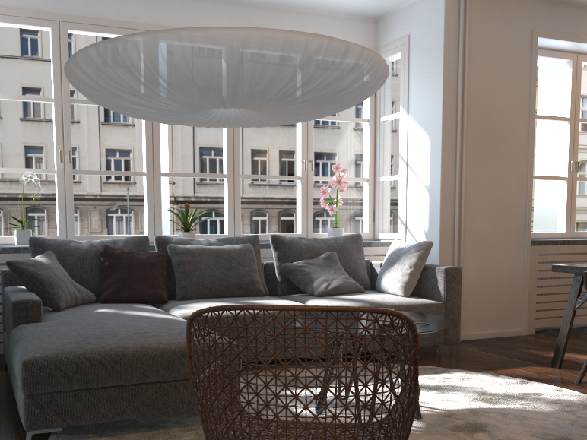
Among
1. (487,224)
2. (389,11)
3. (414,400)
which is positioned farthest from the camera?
(389,11)

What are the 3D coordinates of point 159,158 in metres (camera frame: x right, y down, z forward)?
(-1.08, -0.49, 5.43)

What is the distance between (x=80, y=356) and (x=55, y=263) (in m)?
1.69

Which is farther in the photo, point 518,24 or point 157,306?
point 518,24

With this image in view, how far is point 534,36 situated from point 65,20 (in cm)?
375

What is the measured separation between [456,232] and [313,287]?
4.47 ft

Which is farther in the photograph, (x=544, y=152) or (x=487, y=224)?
(x=544, y=152)

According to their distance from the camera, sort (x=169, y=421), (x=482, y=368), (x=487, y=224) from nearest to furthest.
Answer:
(x=169, y=421) → (x=482, y=368) → (x=487, y=224)

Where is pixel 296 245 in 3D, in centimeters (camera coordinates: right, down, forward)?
(2, 20, 525)

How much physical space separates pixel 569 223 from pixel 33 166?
56.8m

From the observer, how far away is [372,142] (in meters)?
6.30

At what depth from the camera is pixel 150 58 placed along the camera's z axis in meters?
2.57

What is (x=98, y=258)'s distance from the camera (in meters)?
4.54

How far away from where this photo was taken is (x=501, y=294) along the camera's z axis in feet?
18.8

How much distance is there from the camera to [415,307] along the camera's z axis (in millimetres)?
4656

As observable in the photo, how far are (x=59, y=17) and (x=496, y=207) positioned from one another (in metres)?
3.74

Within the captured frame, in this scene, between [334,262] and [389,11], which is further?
[389,11]

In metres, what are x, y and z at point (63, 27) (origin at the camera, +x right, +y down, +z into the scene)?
(-1.72, -1.43, 5.13)

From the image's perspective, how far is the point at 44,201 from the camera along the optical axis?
188ft

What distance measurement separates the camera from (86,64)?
2739 mm

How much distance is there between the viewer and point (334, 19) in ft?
20.2

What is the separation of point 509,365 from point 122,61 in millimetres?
3240

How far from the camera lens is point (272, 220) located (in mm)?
55129
